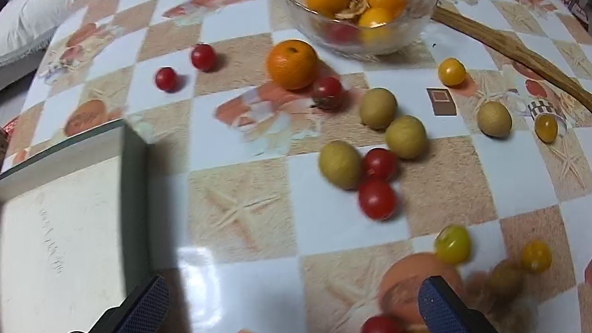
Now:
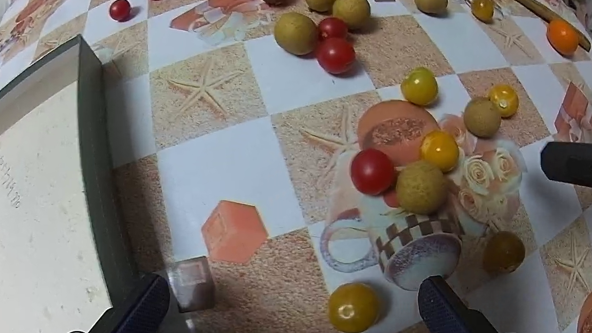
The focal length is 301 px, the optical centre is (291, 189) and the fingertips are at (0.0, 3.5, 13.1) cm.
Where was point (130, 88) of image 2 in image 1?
[170, 186]
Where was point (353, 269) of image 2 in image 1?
out of view
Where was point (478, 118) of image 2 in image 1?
[505, 276]
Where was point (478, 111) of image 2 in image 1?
[508, 269]
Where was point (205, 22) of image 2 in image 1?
[251, 119]
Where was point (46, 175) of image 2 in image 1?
[86, 254]
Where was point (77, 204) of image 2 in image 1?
[115, 296]
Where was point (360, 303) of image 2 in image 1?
out of view
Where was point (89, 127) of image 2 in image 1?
[130, 221]
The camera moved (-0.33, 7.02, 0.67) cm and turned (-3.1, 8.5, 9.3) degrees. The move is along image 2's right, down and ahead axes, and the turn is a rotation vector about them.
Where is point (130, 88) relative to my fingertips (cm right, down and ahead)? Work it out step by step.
In image 1: (170, 186)
Lens distortion: too large to triangulate
Estimated depth ≈ 17.0 cm
Right of the camera ≈ -10.7 cm
Down from the camera ≈ -6.7 cm
From the fingertips = (right, down, depth) - fingertips = (-10.7, -6.7, 17.0) - (0.0, 3.5, 13.1) = (-10.7, -10.2, 3.9) cm
Between the fingers? no
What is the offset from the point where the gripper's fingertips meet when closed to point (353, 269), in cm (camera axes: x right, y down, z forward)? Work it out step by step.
In image 1: out of view, so can't triangulate
Estimated depth ≈ 13.6 cm
Right of the camera ≈ 2.9 cm
Down from the camera ≈ 3.8 cm
From the fingertips = (right, down, depth) - fingertips = (2.9, 3.8, 13.6) - (0.0, 3.5, 13.1) = (2.9, 0.3, 0.5) cm
Between the fingers? maybe
